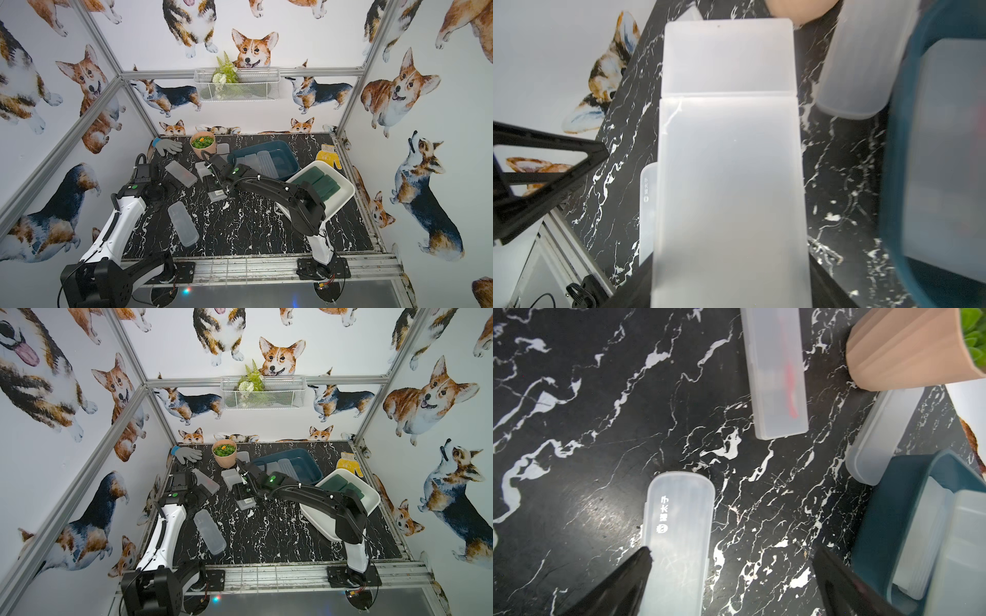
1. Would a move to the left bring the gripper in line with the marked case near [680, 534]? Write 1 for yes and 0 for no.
1
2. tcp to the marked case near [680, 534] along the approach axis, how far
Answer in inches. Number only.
2.9
